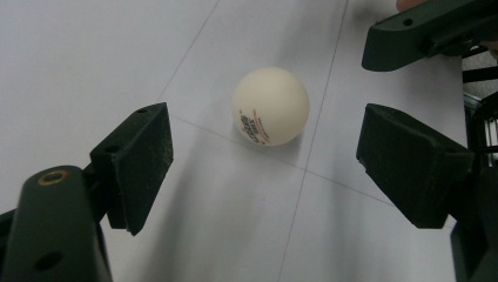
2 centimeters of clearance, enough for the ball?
nope
